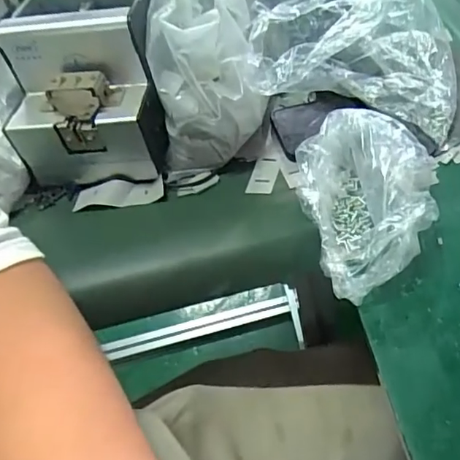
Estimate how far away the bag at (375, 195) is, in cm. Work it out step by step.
Opposite edges: (358, 108), (358, 305)
Physical size: about 16.4 cm
Apparent size = 305 - 108 = 197 px
Focal length: about 510 px
Depth = focal length * physical size / apparent size = 510 * 16.4 / 197 = 42.5 cm
